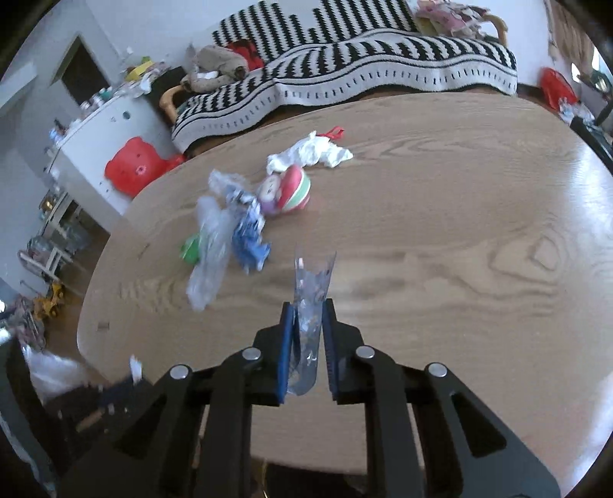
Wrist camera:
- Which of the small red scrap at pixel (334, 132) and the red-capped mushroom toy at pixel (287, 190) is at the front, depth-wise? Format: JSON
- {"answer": "red-capped mushroom toy"}
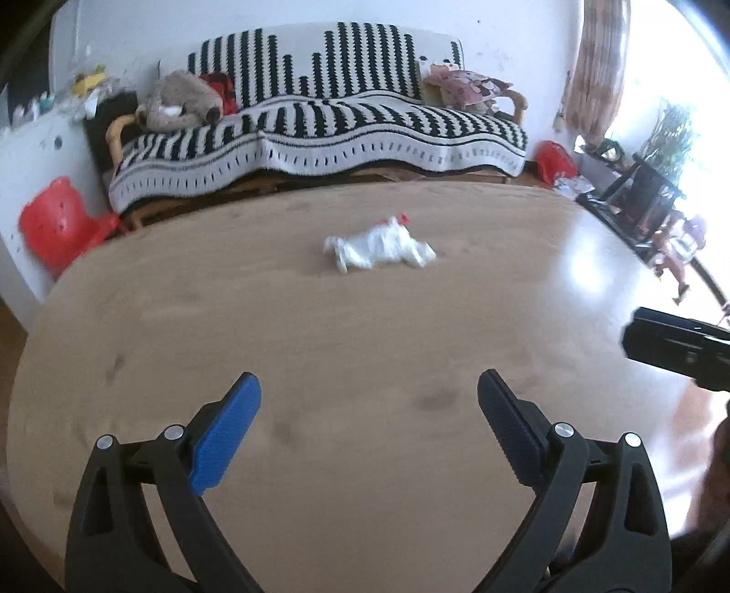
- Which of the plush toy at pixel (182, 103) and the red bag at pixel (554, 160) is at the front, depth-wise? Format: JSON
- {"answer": "plush toy"}
